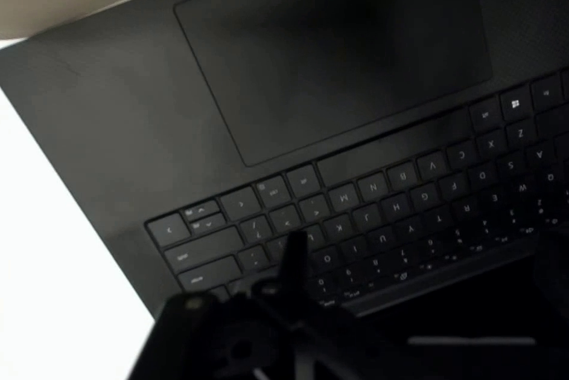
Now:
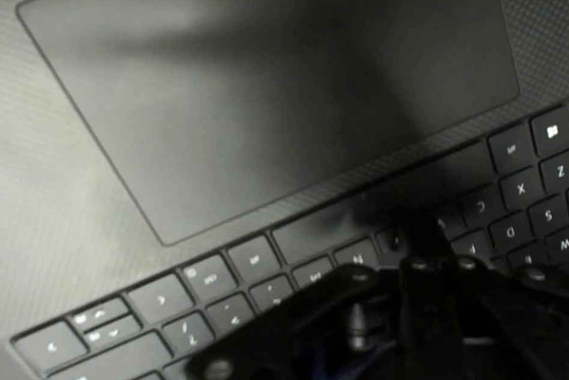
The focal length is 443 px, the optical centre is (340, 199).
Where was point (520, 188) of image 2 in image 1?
[490, 144]
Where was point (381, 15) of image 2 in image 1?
[399, 19]
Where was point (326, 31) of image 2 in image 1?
[362, 28]
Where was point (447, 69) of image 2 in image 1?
[442, 56]
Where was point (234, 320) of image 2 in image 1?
[286, 223]
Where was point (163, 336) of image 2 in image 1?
[239, 229]
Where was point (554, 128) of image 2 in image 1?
[516, 101]
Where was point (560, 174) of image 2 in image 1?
[520, 135]
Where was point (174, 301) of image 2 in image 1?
[249, 206]
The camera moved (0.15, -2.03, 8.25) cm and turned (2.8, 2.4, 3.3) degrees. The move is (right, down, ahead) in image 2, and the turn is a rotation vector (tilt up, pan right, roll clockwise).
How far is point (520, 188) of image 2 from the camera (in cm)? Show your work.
Same point in image 1: (490, 144)
Lens distortion: small
Without the rotation = (490, 144) rotated by (-2.8, -2.4, -3.3) degrees = (466, 159)
Parallax in x = 466 − 520 = -54 px
Pixels from centre = 466 − 340 = 126 px
Depth = (focal length × move right − pixels from centre × move ahead) ÷ parallax = (443 × 0.15 − 126 × 8.25) ÷ (-54) = (66.45 − 1039.5) ÷ (-54) = -973.05 ÷ (-54) = 18.0 cm
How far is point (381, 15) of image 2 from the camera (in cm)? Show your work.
Same point in image 1: (399, 19)
Lens distortion: small
Without the rotation = (399, 19) rotated by (-2.8, -2.4, -3.3) degrees = (370, 42)
Parallax in y = 42 − 15 = 27 px
Pixels from centre = 42 − 199 = -157 px
Depth = (focal length × move down − pixels from centre × move ahead) ÷ parallax = (443 × (-2.03) − (-157) × 8.25) ÷ 27 = (-899.29 − (-1295.25)) ÷ 27 = 395.96 ÷ 27 = 14.7 cm
